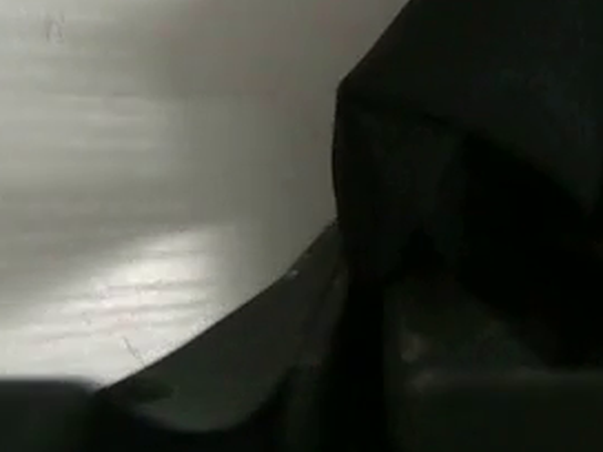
Depth to the surface at (3, 80), please.
About 14.2 cm.
How far is the surface at (25, 235) from the surface at (276, 138)?
About 4.6 cm.
Looking at this photo, what's the depth of the surface at (171, 320)?
About 17.1 cm.
Estimate the camera's range to the surface at (25, 235).
About 15.4 cm.
Along the viewing direction, how far away is the surface at (276, 138)?
About 16.3 cm.
If I'm looking through this camera, how far away is the surface at (27, 291)?
About 15.8 cm.
What's the depth to the surface at (289, 91)?
About 16.0 cm.
the depth at the surface at (428, 176)?
About 12.1 cm.
